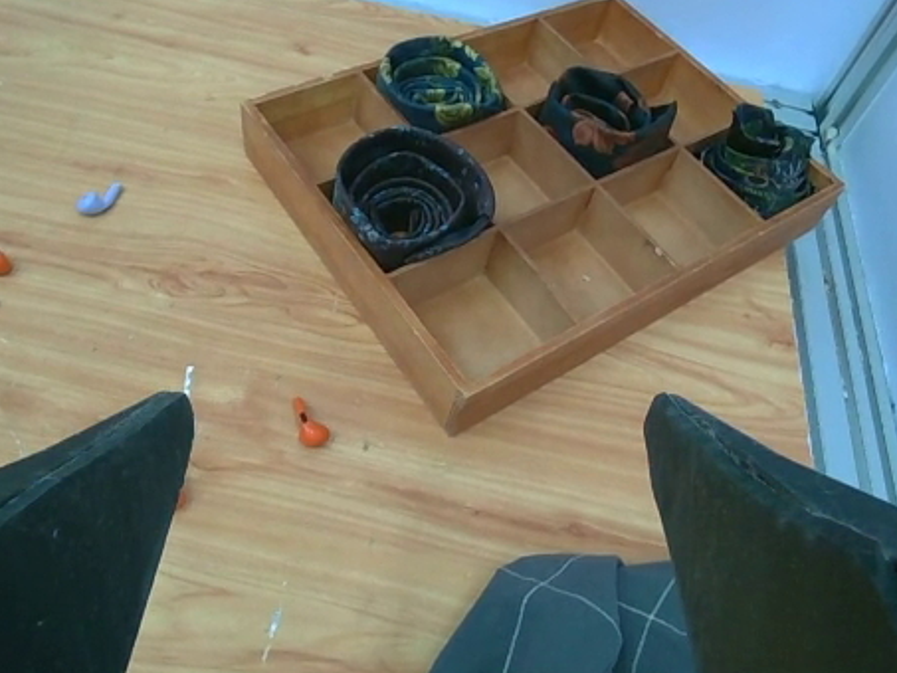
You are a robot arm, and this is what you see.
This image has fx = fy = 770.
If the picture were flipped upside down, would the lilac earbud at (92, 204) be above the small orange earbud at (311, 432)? no
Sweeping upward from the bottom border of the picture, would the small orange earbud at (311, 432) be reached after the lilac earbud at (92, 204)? no
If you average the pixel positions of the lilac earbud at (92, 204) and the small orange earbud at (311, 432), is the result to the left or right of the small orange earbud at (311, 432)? left
